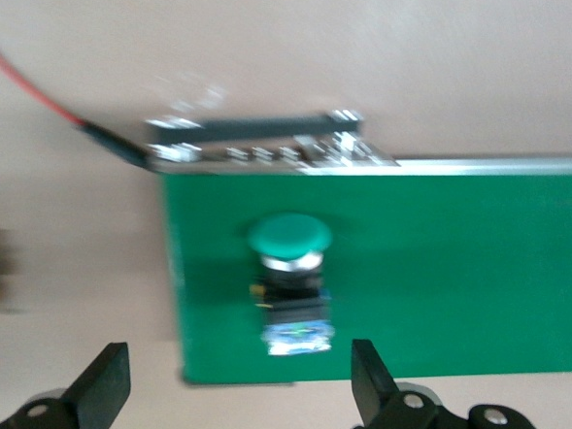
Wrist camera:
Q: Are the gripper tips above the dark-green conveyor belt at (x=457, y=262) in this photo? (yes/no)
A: No
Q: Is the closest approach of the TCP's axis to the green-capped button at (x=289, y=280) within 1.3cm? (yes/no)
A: No
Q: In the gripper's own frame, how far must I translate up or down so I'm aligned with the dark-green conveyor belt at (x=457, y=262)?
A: Up by 2.3cm
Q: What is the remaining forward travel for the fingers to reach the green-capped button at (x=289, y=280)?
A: 5.8cm
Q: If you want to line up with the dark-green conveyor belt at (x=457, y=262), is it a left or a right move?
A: Right
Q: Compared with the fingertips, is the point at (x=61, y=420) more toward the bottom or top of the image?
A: Bottom
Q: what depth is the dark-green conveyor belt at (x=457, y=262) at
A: 22.8cm
